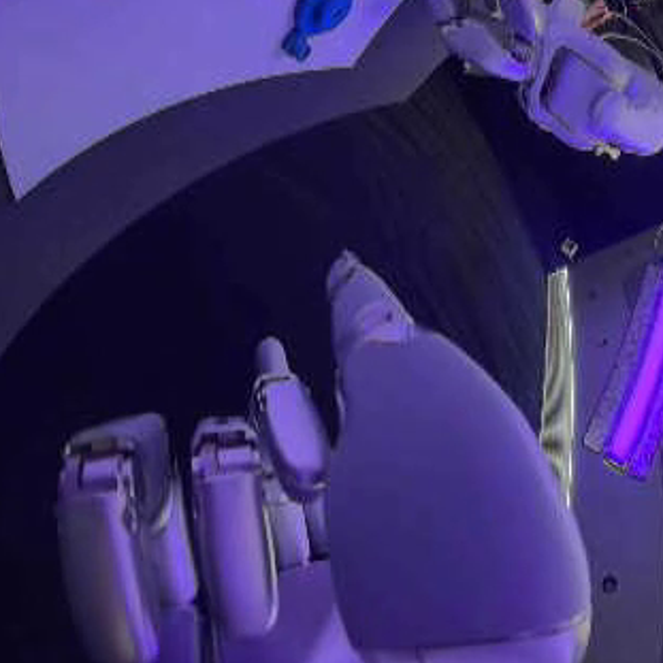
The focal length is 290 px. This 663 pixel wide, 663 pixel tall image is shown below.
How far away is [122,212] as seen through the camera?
0.747 feet

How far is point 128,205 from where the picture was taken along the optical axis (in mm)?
231

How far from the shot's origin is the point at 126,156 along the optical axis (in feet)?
0.606

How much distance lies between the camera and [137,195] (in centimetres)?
23.2

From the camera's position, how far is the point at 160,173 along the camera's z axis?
9.52 inches

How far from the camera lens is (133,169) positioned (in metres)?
0.203

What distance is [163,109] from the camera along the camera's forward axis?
182 mm
